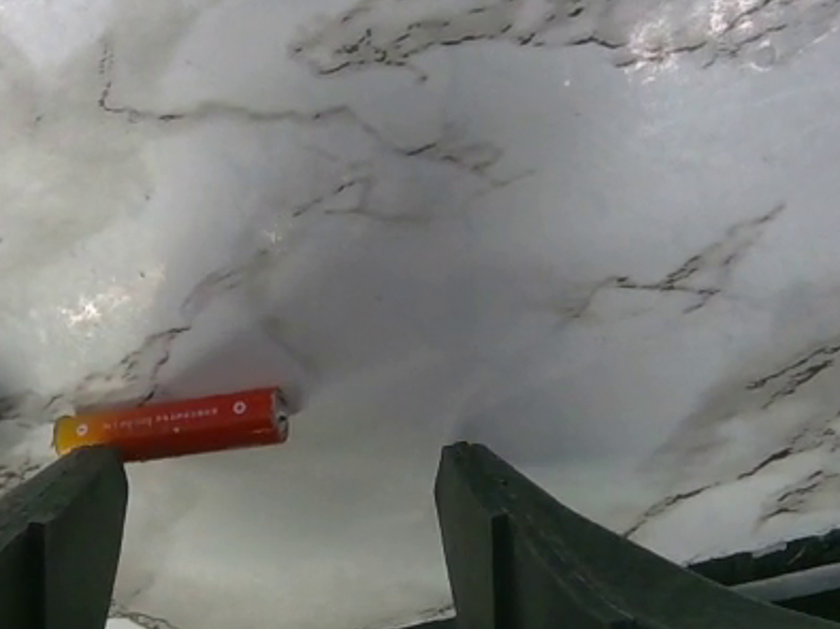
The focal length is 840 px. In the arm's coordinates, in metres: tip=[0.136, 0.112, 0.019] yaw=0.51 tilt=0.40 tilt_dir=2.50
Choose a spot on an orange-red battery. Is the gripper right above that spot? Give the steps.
Orange-red battery: pixel (250, 416)
Spot straight below the gripper: (290, 437)
Error right in the picture ≈ -0.005 m
Error up in the picture ≈ 0.009 m
Picture right, in the arm's axes = (cos(yaw), sin(yaw)) = (cos(0.51), sin(0.51)) = (0.873, 0.488)
Picture up, in the arm's axes = (-sin(yaw), cos(yaw)) = (-0.488, 0.873)
Move = error right × picture right + error up × picture up = -0.005 × (0.873, 0.488) + 0.009 × (-0.488, 0.873) = (-0.009, 0.005) m
Target = tip + move = (0.136, 0.112) + (-0.009, 0.005) = (0.127, 0.117) m
Length of the move = √((-0.009)² + 0.005²) = 0.010 m
Lined up (within 0.02 m)? 0.010 < 0.02, so yes
